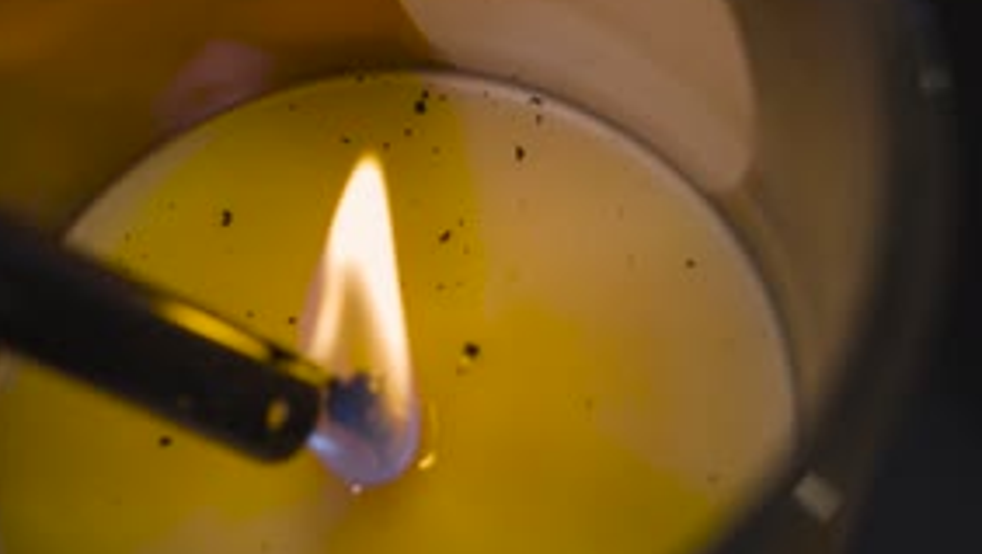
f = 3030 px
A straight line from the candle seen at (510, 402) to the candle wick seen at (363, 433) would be 1.7 centimeters long.
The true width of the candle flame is 0.9 centimeters.
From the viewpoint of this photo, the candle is 25.7 centimeters away.
